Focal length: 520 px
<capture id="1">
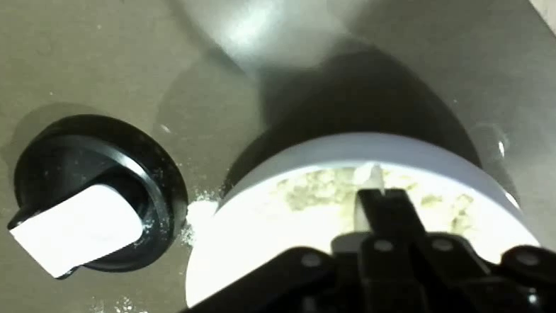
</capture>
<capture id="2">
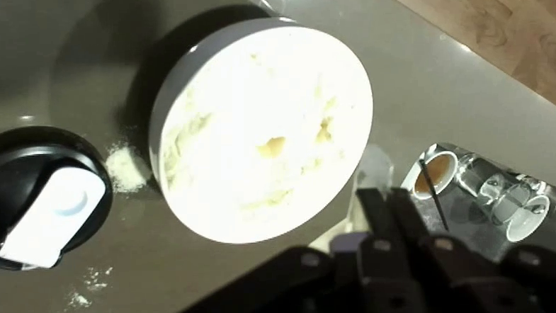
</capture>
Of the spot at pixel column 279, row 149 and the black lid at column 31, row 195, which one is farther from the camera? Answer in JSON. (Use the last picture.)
{"result": "spot at pixel column 279, row 149"}
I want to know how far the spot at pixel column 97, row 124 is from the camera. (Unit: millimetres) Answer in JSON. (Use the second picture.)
{"result_mm": 360}
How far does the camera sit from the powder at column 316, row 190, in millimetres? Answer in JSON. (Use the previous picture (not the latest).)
{"result_mm": 204}
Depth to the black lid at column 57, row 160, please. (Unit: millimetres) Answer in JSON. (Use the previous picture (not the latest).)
{"result_mm": 272}
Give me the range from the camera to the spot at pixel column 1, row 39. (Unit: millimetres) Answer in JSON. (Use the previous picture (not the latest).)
{"result_mm": 274}
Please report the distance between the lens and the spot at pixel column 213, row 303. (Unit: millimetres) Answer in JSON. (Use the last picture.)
{"result_mm": 104}
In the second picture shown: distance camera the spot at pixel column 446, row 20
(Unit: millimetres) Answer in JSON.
{"result_mm": 1690}
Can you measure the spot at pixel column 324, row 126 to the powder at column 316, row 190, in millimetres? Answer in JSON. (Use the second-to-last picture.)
{"result_mm": 64}
